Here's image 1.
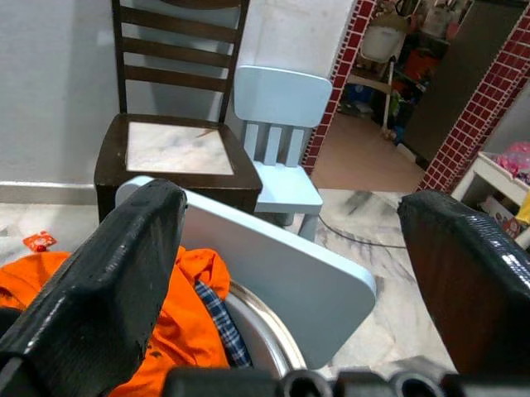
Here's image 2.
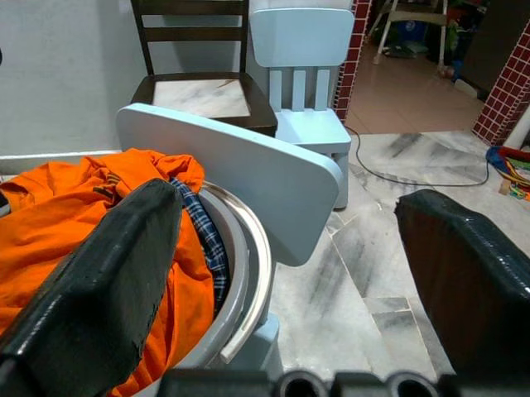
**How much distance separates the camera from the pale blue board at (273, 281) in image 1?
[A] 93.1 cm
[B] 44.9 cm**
[B]

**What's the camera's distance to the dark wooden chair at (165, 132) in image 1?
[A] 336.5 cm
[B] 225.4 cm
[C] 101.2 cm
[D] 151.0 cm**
[C]

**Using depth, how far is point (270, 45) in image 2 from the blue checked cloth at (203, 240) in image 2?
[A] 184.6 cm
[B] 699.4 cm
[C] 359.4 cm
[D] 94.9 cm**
[D]

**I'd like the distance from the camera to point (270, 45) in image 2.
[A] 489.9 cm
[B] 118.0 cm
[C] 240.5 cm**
[B]

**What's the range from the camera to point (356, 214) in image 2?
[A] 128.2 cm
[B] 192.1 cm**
[A]

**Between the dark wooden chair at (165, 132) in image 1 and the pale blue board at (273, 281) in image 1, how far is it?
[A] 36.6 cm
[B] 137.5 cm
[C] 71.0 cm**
[C]

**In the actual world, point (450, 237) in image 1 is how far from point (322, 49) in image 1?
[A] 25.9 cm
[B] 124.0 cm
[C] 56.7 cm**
[B]

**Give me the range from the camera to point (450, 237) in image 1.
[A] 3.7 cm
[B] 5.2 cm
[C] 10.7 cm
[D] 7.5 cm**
[D]

